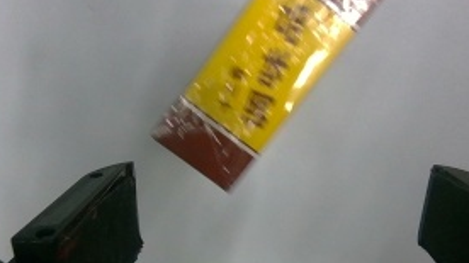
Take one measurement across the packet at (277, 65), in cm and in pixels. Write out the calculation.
Actual size ≈ 2.2 cm
Opposite edges: (229, 29), (308, 88)
Size in pixels = √((308 - 229)² + (88 - 29)²) = 99 px
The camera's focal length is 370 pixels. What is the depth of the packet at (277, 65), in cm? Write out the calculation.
Depth = focal length · actual size / size in pixels = 370 · 2.2 / 99 = 8.2 cm
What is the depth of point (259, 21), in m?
0.080
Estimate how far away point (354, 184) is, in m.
0.215
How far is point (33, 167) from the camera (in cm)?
21.2
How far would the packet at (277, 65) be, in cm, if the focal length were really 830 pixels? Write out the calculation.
Depth = focal length · actual size / size in pixels = 830 · 2.2 / 99 = 18.4 cm
